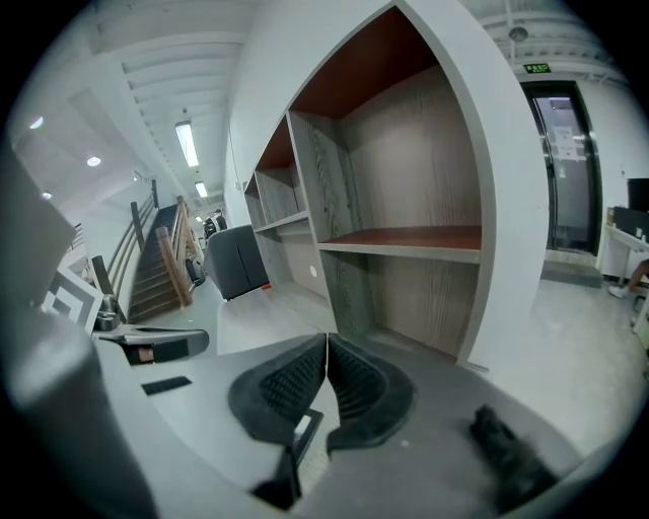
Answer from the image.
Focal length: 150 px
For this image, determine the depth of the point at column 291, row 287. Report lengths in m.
Close to 0.811 m.

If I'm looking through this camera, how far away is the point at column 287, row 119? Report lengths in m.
Around 0.224 m.

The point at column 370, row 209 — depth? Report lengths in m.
Maybe 0.320 m.

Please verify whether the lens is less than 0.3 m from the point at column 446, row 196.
Yep

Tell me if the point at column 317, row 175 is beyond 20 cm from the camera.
Yep

